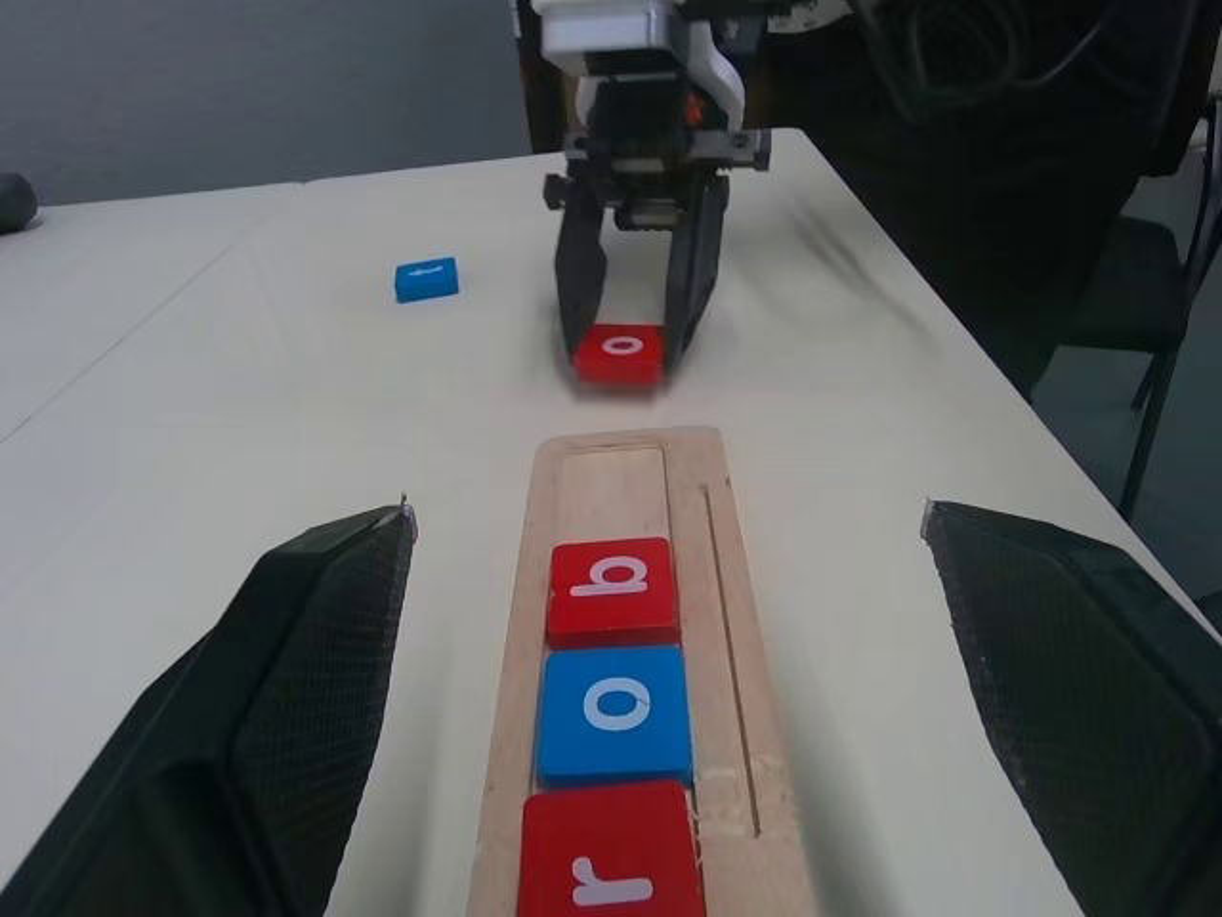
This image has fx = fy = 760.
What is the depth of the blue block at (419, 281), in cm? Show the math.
Real span: about 3.1 cm
Opposite edges: (393, 286), (457, 275)
Span in the image = sqrt((457 - 393)^2 + (286 - 275)^2) = 65 px
Distance from the camera = focal length * real span / span in the image = 760 * 3.1 / 65 = 36.2 cm
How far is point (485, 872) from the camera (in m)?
0.13
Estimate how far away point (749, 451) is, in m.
0.24
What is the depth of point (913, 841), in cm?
13.9
